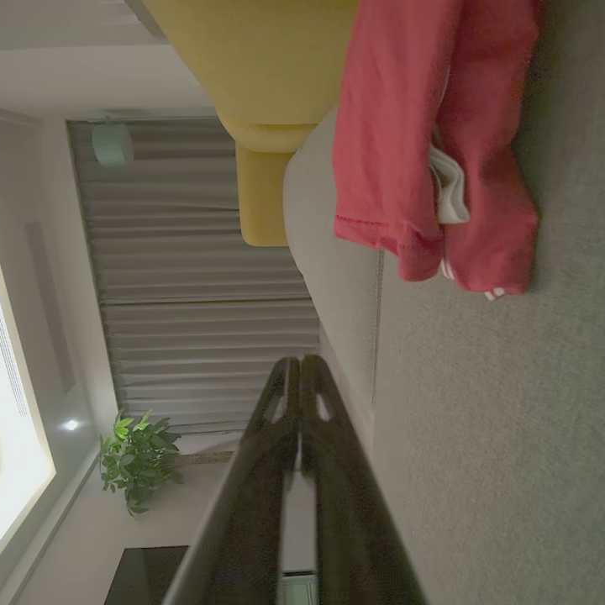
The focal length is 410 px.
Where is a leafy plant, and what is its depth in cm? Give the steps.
Position in the image: (140, 450)
Edges: (137, 423), (144, 510)
Span in pixels = √((144 - 137)² + (510 - 423)²) = 87 px
Real span ≈ 73.1 cm
Distance = focal length × real span / span in pixels = 410 × 73.1 / 87 = 344.5 cm
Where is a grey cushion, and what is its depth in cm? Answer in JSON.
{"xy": [339, 265], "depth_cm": 71.8}
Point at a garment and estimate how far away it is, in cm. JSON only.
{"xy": [465, 39], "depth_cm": 15.2}
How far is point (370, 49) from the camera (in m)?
0.20
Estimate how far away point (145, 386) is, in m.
4.18
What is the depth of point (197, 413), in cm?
432.3
